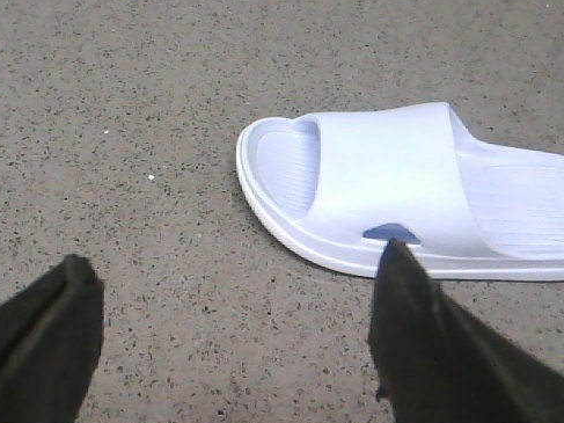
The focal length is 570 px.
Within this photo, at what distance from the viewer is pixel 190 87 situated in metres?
0.400

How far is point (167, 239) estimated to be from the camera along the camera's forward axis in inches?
12.70

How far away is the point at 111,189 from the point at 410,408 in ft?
0.887

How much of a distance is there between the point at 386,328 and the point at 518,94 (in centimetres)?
37.9

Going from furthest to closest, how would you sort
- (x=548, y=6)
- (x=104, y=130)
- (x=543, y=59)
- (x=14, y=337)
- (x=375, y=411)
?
(x=548, y=6) > (x=543, y=59) > (x=104, y=130) > (x=375, y=411) > (x=14, y=337)

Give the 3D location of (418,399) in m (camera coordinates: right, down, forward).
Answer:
(0.023, 0.031, 0.100)

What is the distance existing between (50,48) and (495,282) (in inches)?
13.36

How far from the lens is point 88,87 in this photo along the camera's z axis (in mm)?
386

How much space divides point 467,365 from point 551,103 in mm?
406

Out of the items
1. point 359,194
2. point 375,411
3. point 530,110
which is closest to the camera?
point 375,411

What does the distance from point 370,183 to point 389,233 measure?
0.094ft

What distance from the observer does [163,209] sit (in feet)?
1.098

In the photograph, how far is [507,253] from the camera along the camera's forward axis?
316mm

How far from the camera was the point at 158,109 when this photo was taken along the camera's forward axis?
382 mm

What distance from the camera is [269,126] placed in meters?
0.353

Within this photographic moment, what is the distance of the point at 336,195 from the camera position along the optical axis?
310 mm

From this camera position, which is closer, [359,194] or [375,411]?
[375,411]

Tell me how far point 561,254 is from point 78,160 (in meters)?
0.286

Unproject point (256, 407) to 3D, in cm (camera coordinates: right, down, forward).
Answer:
(-1.2, 9.2, 27.6)

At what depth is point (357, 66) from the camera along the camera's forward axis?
0.437m

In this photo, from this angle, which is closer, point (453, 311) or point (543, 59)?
point (453, 311)

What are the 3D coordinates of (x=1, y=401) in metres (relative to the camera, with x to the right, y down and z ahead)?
(-0.037, 0.025, 0.075)

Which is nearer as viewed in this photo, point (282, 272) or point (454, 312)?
point (454, 312)
